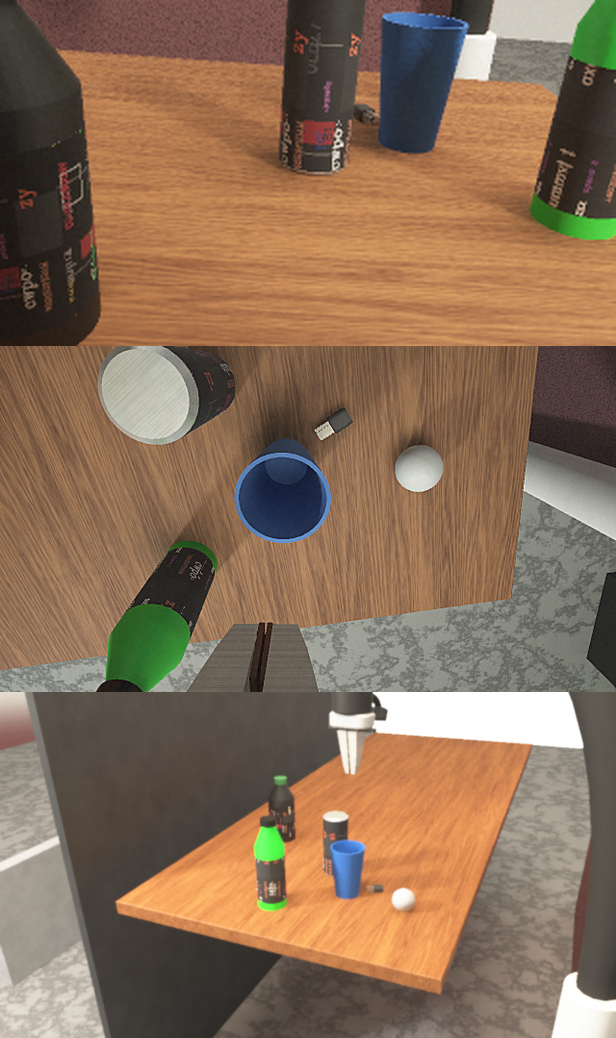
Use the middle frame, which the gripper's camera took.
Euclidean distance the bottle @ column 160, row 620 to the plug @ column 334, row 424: 8.5 inches
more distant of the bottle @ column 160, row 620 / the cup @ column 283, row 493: the cup
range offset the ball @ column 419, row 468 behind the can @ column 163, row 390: 4.7 inches
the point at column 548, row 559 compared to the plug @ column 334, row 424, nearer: the plug @ column 334, row 424
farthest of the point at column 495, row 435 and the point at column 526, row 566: the point at column 526, row 566
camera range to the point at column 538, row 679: 57.7 inches
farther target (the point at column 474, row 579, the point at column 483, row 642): the point at column 483, row 642
